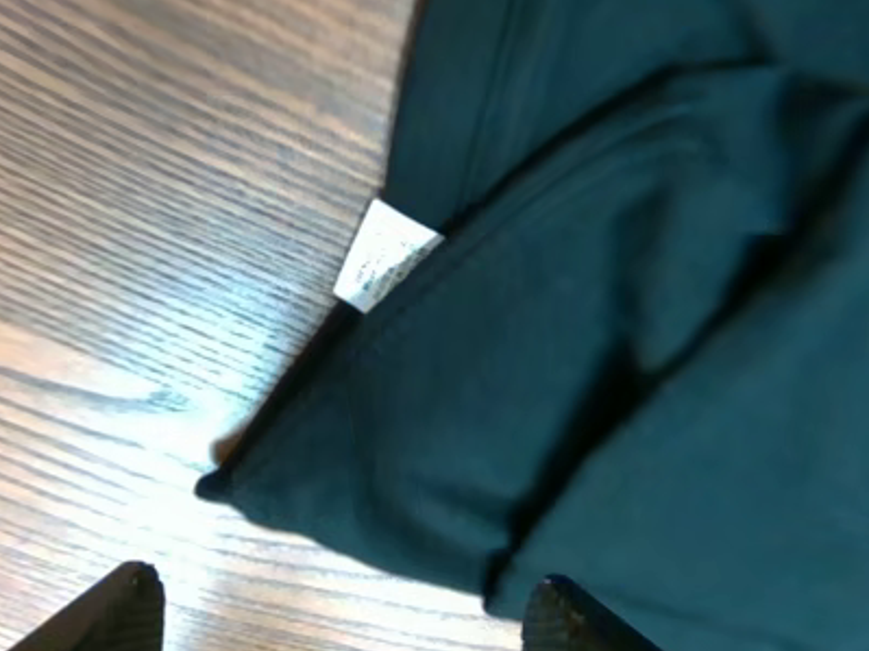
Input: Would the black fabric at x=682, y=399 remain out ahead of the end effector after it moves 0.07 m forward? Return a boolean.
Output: True
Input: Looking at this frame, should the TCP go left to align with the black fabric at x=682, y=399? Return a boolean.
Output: False
